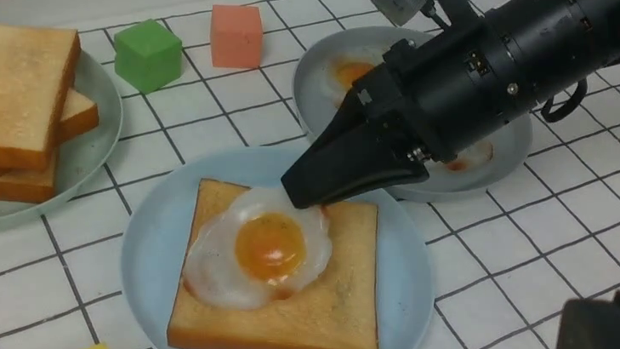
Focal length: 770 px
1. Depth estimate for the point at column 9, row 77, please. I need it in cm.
Estimated at 47.5 centimetres.
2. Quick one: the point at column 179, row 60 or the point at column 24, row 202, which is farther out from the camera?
The point at column 179, row 60 is the farther one.
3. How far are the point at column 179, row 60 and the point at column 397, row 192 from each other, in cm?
19.0 centimetres
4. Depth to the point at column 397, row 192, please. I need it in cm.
It's 52.3 centimetres away.
